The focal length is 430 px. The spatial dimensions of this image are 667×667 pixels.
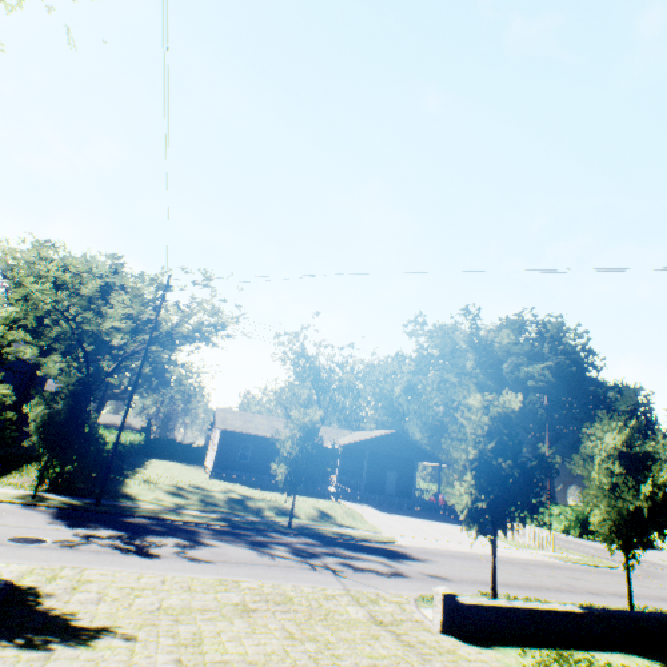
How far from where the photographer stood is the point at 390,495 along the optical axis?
41.5m

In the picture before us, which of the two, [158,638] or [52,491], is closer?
[158,638]

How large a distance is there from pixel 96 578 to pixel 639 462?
19.2 metres

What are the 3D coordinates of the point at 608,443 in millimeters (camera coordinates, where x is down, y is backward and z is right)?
(4448, -17679, 11293)

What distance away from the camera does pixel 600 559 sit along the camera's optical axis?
3096 cm

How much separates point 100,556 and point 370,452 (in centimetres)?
3212

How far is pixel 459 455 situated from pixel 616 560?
2628 cm

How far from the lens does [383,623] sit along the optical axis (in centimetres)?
1153

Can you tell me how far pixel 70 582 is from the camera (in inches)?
429

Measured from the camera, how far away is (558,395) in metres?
72.0

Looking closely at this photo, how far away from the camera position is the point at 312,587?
1367cm

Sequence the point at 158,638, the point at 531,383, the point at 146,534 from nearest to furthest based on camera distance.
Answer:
the point at 158,638 → the point at 146,534 → the point at 531,383

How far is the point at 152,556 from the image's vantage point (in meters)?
14.3

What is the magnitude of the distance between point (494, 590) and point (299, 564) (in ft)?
22.0

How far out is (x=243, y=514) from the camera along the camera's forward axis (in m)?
26.4

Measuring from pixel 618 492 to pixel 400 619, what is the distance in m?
11.2

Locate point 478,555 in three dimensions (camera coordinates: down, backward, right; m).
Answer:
(12.28, -24.79, 8.12)

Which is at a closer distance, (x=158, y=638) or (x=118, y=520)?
(x=158, y=638)

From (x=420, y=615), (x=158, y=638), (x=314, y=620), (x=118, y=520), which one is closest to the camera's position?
(x=158, y=638)

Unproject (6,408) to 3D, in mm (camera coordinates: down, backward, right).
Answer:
(6260, -37504, -27740)

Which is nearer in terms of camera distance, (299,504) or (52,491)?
(52,491)

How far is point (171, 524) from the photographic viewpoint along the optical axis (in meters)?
20.1

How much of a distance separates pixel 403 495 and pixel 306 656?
1520 inches
